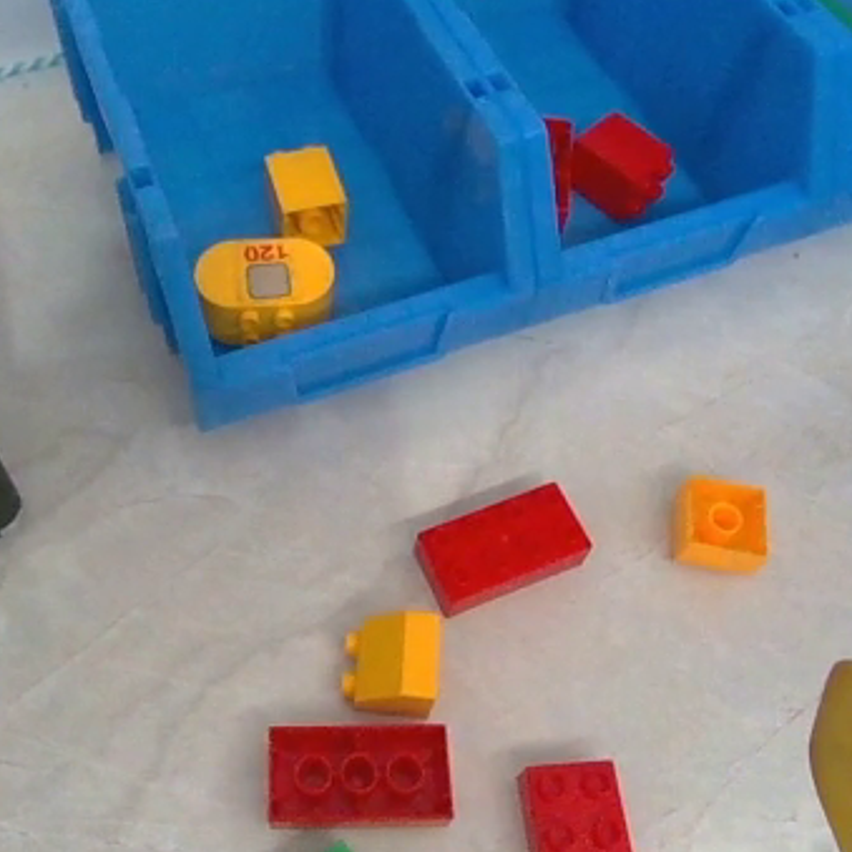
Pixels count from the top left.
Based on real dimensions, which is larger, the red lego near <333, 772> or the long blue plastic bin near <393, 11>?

the long blue plastic bin

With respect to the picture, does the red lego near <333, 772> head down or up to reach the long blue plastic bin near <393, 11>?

up

